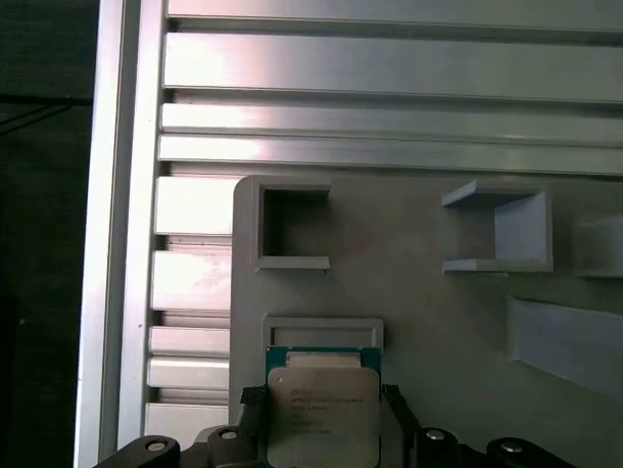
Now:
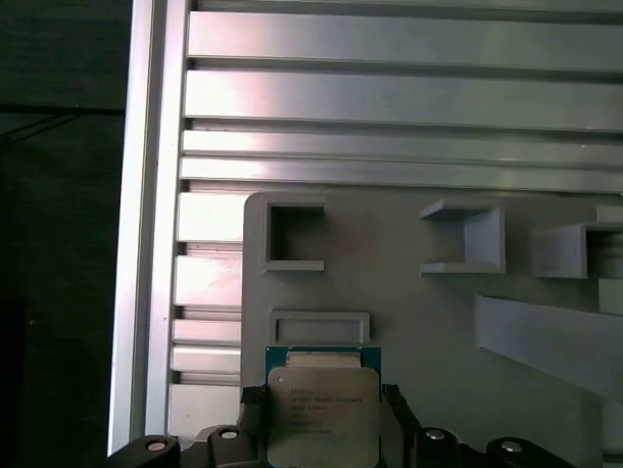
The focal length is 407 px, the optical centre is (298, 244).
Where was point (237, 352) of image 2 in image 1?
[223, 363]
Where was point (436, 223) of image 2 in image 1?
[462, 212]
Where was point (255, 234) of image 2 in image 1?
[247, 224]
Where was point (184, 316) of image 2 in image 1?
[163, 322]
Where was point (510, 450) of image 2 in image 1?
on the gripper
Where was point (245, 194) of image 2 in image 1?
[235, 178]
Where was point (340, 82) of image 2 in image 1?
[347, 46]
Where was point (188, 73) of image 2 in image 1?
[168, 35]
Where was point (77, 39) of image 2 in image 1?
[67, 28]
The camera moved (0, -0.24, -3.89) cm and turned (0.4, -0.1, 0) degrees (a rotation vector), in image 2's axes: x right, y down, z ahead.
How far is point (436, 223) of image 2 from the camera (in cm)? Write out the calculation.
Same point in image 1: (462, 212)
Lens distortion: small
With the camera's turn undone = (462, 212) rotated by (-0.4, 0.1, 0) degrees = (463, 215)
Shift in x = 463 − 436 = 27 px
Pixels from centre = 463 − 298 = 165 px
Depth = (focal length × move right − pixels from centre × move ahead) / shift = (407 × 0 − 165 × (-3.89)) / 27 = (0 − (-641.85)) / 27 = 641.85 / 27 = 23.8 cm
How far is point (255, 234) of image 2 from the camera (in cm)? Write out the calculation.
Same point in image 1: (247, 224)
Lens distortion: small
With the camera's turn undone = (247, 224) rotated by (-0.4, 0.1, 0) degrees = (248, 227)
Shift in x = 248 − 255 = -7 px, too small to triangulate
Depth by eye ≈ 24.8 cm
